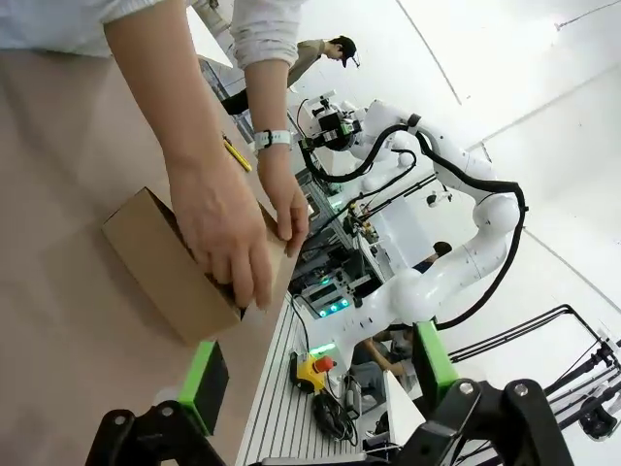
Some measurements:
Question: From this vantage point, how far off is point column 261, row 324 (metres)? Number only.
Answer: 0.59

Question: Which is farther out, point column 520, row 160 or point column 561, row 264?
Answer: point column 520, row 160

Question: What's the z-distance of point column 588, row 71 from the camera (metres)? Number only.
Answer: 3.06

